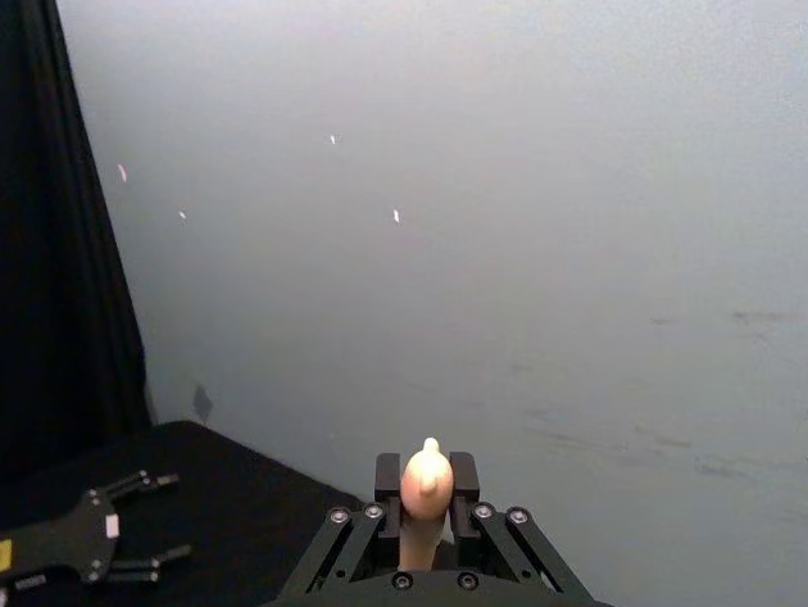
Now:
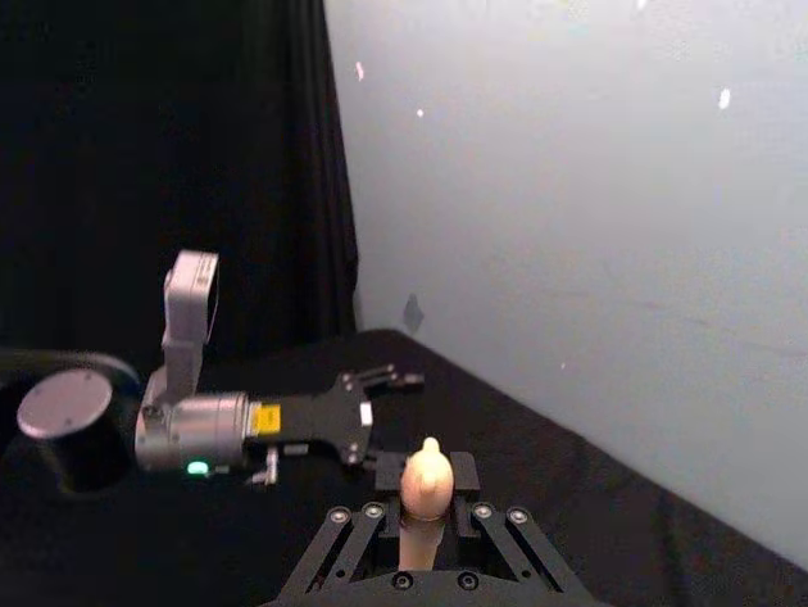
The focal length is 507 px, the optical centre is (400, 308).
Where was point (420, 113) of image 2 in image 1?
[183, 215]
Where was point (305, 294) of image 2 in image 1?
[86, 397]
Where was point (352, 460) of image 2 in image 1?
[93, 577]
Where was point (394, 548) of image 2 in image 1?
on the gripper
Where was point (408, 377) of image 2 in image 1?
[161, 480]
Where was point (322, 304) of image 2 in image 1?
[107, 405]
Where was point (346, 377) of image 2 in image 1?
[93, 493]
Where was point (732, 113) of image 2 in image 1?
[404, 226]
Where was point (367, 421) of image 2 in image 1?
[113, 533]
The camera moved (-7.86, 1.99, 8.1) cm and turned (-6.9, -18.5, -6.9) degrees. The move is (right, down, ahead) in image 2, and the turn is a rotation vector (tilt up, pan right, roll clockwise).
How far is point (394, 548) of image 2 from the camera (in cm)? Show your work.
In image 1: it moves with the camera, so can't triangulate
Depth ~ 13.1 cm
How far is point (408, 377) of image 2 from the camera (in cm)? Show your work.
In image 1: (161, 480)
Lens distortion: small
With the camera's turn undone = (161, 480) rotated by (6.9, 18.5, 6.9) degrees = (331, 385)
Disparity in x = 331 - 408 = -77 px
Pixels from centre = 331 - 400 = -69 px
Depth = (focal length * move right - pixels from centre * move ahead) / disparity = (507 * (-7.86) - (-69) * 8.1) / (-77) = (-3985.02 - (-558.9)) / (-77) = -3426.12 / (-77) = 44.5 cm
